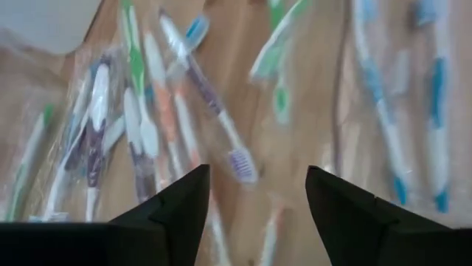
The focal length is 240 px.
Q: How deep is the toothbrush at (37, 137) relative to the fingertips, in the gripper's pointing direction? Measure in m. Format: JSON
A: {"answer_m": 0.112}
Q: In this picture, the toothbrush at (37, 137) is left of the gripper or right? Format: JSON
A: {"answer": "left"}
